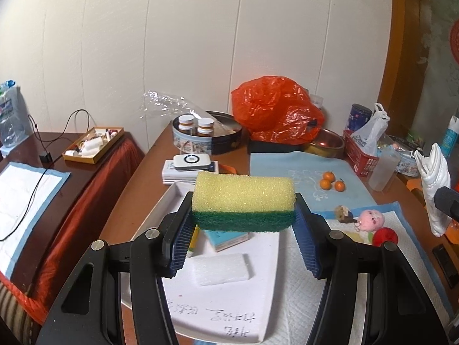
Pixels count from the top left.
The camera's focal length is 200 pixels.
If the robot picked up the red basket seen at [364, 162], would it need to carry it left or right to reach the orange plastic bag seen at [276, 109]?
Left.
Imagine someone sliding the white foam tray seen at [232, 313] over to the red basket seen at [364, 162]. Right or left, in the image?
Right.
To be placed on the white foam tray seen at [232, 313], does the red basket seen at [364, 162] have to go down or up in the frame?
Down.
